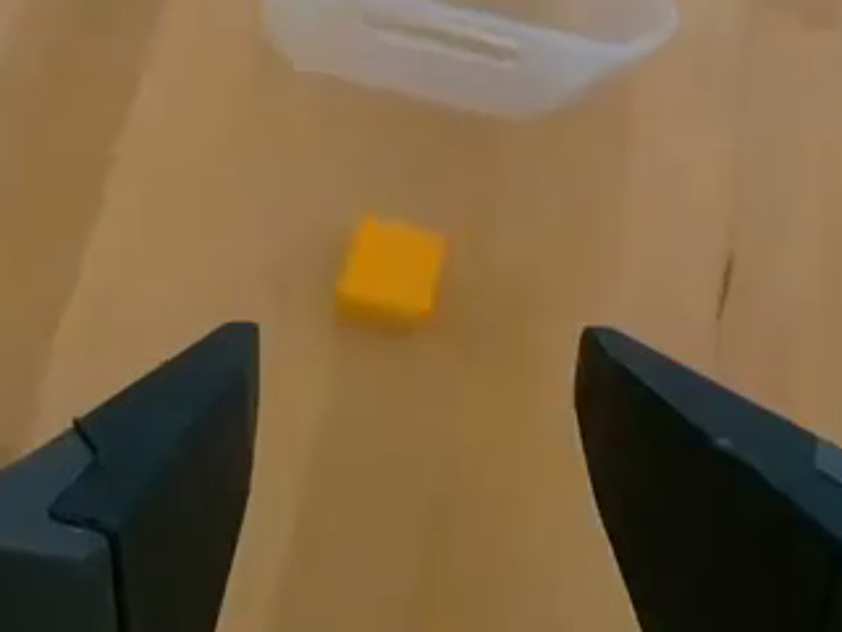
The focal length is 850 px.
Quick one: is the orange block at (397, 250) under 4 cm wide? yes
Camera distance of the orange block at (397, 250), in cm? approx. 28.7 cm
